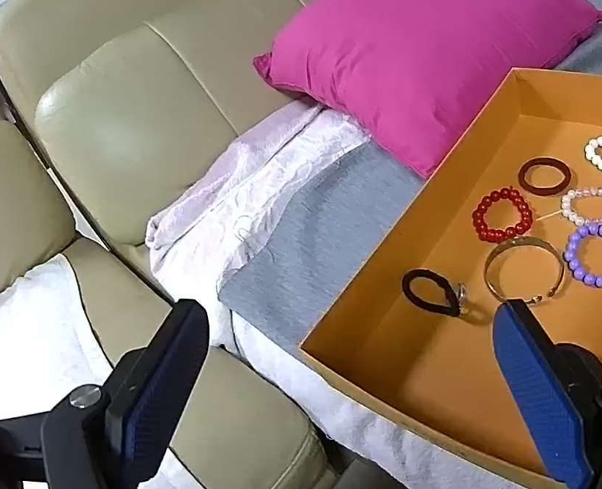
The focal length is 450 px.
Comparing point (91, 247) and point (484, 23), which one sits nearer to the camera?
point (484, 23)

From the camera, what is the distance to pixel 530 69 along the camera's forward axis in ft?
1.29

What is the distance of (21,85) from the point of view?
0.61m

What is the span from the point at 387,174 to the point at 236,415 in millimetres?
282

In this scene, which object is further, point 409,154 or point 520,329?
point 409,154

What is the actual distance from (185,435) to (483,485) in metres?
0.24

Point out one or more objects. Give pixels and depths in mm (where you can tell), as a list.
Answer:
- dark brown bangle [528,177]
- pink-and-white bracelet [570,206]
- gold bangle [524,241]
- beige leather sofa [92,95]: 584 mm
- purple bead bracelet [572,263]
- pink pillow [422,44]: 436 mm

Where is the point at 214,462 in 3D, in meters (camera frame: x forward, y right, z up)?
(0.347, -0.076, -0.186)

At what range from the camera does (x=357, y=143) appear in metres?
0.52

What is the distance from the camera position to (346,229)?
1.426 ft

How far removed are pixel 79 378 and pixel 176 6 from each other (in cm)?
59.0

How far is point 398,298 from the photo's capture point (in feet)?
1.14

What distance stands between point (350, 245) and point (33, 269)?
0.51 m

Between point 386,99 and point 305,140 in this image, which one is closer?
point 386,99

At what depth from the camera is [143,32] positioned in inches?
24.14

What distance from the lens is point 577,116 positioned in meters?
0.39

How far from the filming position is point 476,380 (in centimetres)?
27.6

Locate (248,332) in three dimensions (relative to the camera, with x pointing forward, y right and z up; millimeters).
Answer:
(423, -50, -85)
